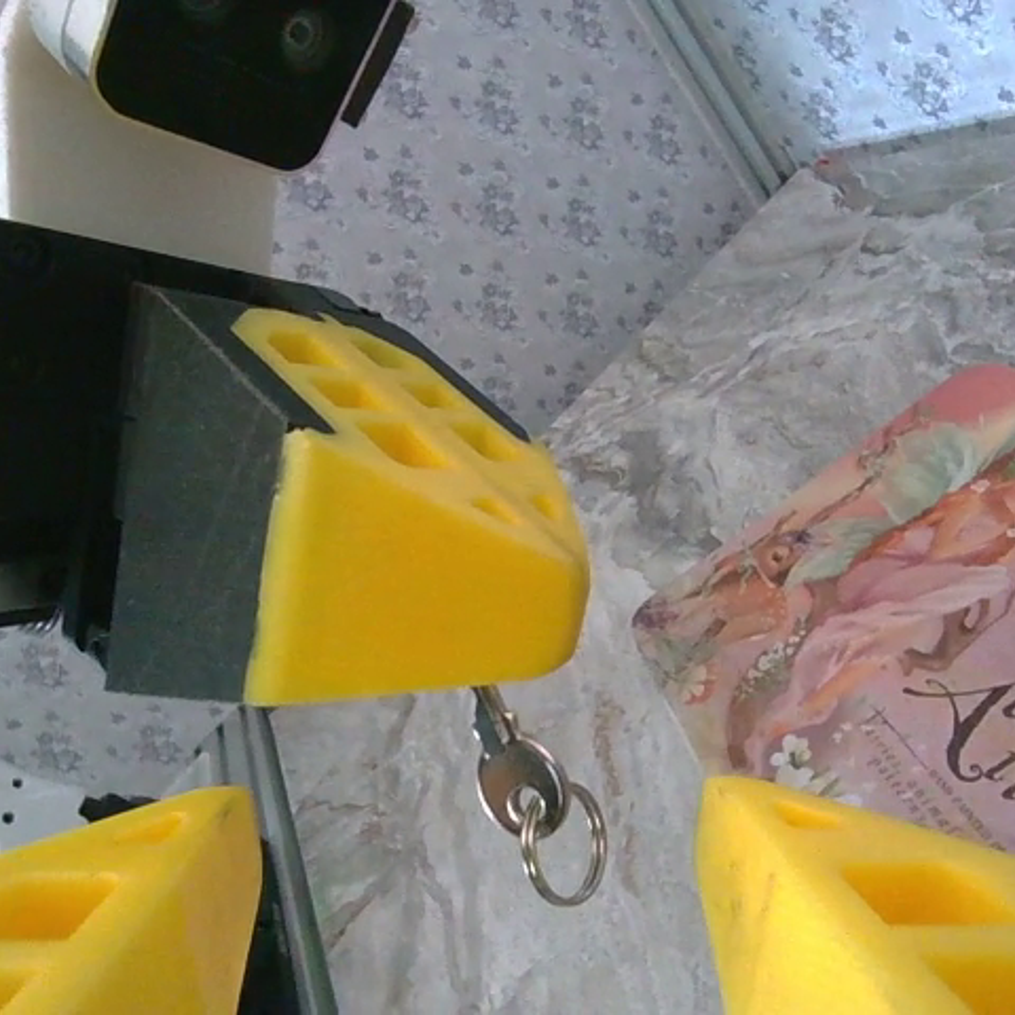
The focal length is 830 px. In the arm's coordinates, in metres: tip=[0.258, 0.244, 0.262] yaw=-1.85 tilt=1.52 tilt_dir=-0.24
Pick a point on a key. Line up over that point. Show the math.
Key: pixel (512, 781)
Spot straight below the gripper: below the image
Gap right in the image ≈ -0.001 m
Gap up in the image ≈ 0.012 m
Image right, in the arm's axes = (cos(yaw), sin(yaw)) = (cos(-1.85), sin(-1.85)) = (-0.276, -0.961)
Image up, in the arm's axes = (-sin(yaw), cos(yaw)) = (0.961, -0.276)
Move = gap right * image right + gap up * image up = -0.001 * (-0.276, -0.961) + 0.012 * (0.961, -0.276) = (0.012, -0.002) m
Goal = tip + move = (0.258, 0.244) + (0.012, -0.002) = (0.270, 0.242) m
Length of the move = sqrt(0.012^2 + (-0.002)^2) = 0.012 m
Already lined up (within 0.02 m)? 0.012 < 0.02, so yes
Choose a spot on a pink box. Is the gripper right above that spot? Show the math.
Pink box: pixel (910, 614)
Spot straight below the gripper: below the image
Gap right in the image ≈ 0.058 m
Gap up in the image ≈ 0.152 m
Image right, in the arm's axes = (cos(yaw), sin(yaw)) = (cos(-1.85), sin(-1.85)) = (-0.276, -0.961)
Image up, in the arm's axes = (-sin(yaw), cos(yaw)) = (0.961, -0.276)
Move = gap right * image right + gap up * image up = 0.058 * (-0.276, -0.961) + 0.152 * (0.961, -0.276) = (0.130, -0.098) m
Goal = tip + move = (0.258, 0.244) + (0.130, -0.098) = (0.388, 0.146) m
Length of the move = sqrt(0.130^2 + (-0.098)^2) = 0.163 m
Lined up (within 0.02 m)? 0.163 >= 0.02, so no
